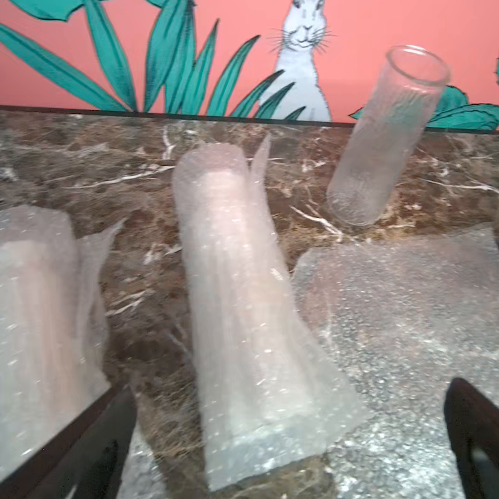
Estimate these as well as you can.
The distance between the camera and the bubble wrap sheet near (417, 312) comes out to 37.6 centimeters.
To line the gripper up with the bubble wrap sheet near (417, 312), it needs to move 15.2 centimeters right.
